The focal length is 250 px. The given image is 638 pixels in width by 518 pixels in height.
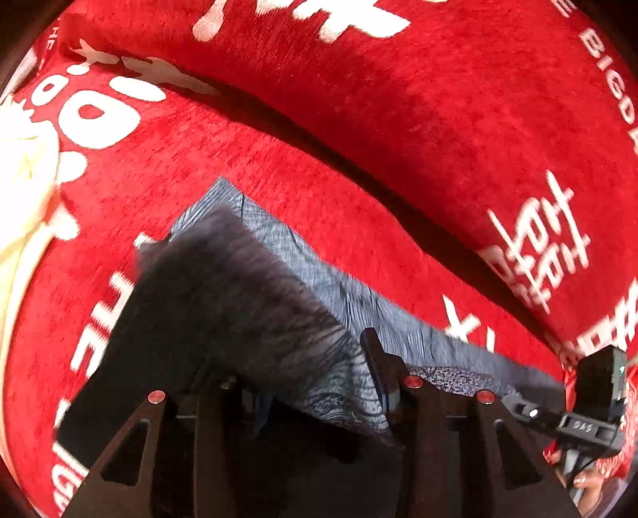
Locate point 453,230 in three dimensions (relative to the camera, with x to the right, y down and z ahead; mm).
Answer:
(123, -38, 203)

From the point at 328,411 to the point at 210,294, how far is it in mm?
81

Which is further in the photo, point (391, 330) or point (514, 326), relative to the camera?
point (514, 326)

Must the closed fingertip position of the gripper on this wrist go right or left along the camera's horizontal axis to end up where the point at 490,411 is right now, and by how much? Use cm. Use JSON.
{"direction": "right", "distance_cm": 5.4}

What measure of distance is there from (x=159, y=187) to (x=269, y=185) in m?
0.079

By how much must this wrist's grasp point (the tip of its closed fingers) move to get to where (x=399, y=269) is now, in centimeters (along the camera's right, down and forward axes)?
(6.9, -3.6, 8.0)

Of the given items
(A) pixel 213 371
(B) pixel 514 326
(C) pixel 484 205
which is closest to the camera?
(A) pixel 213 371

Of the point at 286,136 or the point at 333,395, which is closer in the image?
the point at 333,395

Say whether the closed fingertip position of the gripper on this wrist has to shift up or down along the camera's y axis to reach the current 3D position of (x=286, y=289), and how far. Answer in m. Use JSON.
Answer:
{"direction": "up", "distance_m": 0.026}

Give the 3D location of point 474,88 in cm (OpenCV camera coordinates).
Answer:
(10.8, -12.9, 11.1)

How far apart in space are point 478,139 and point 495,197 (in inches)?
2.08

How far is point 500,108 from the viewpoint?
4.54 inches

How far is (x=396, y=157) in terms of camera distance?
16.4cm

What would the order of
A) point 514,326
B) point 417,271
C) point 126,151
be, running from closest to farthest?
point 126,151 < point 417,271 < point 514,326

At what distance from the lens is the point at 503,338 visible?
249 millimetres

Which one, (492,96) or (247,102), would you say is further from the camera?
(247,102)

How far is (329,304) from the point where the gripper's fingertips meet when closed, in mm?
17

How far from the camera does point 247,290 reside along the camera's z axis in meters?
0.111

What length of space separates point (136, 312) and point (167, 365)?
2.9cm

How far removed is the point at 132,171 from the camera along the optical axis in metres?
0.121

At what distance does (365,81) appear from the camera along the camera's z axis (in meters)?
0.126

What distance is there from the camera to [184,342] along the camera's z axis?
0.095m

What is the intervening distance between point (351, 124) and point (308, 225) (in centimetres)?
8.2

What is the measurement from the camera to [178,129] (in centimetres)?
14.9

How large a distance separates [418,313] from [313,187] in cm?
14.2

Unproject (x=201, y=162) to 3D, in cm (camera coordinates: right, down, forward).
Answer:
(-8.5, -7.7, 14.9)

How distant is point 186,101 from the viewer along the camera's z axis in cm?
16.2
